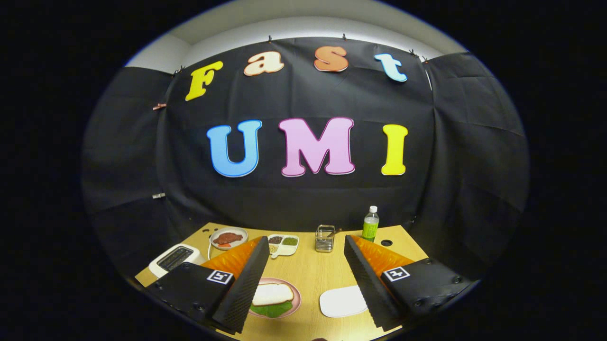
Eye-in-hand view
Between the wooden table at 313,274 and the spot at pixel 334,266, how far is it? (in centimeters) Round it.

9

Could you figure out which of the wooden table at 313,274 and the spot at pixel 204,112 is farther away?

spot at pixel 204,112

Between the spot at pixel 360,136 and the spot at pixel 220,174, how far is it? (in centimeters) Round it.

79

